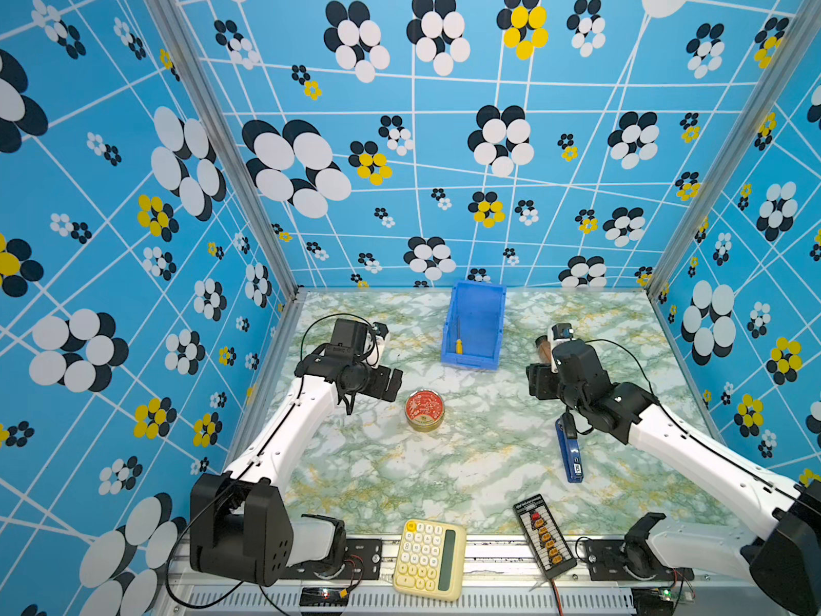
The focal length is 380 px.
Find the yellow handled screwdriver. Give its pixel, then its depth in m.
(460, 346), 1.063 m
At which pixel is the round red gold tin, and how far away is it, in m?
(425, 409), 0.920 m
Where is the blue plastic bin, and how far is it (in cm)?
(475, 319), 116.5 cm
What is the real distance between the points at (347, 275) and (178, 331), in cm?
53.8
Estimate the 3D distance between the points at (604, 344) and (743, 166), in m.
0.53
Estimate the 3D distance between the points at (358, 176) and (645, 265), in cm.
90.1
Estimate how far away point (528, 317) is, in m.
1.16
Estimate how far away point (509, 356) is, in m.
1.07
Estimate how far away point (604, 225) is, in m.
1.08
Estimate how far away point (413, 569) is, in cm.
72.1
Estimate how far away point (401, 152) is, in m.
0.93
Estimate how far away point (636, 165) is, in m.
0.94
